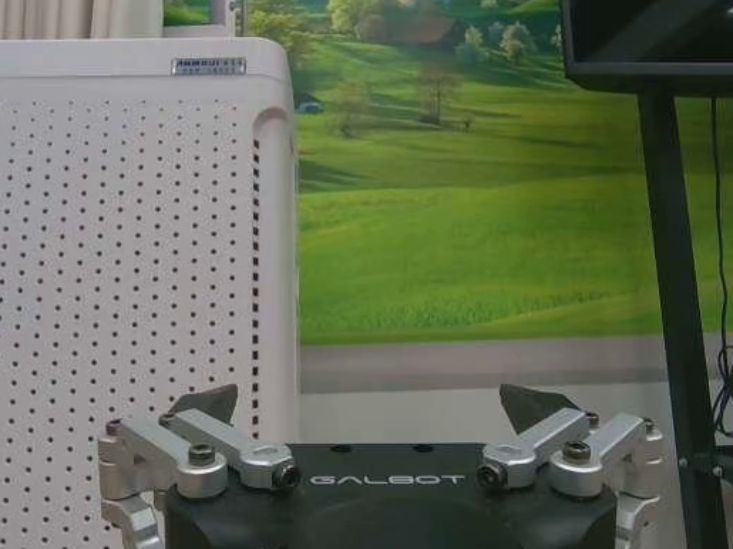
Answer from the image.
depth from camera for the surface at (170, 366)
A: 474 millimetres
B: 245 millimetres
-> A
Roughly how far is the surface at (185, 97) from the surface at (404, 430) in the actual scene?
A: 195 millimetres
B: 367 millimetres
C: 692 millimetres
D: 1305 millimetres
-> C
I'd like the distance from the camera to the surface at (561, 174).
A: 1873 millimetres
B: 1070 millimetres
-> B
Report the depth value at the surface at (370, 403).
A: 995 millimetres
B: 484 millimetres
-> A
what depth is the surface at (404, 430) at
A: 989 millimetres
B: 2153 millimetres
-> A
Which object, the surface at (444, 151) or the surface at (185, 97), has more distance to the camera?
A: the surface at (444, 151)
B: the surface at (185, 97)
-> A
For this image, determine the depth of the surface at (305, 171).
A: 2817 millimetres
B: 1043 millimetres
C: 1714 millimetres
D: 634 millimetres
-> B
